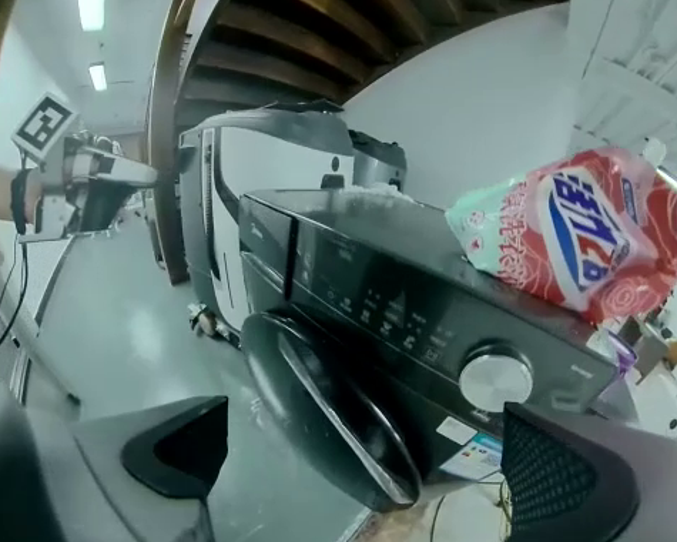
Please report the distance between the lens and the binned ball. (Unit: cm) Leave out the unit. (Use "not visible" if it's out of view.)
not visible

Need the closer of the spot at pixel 459,440 and the silver dial to the camera. (Use "not visible" if it's out of view.)
silver dial

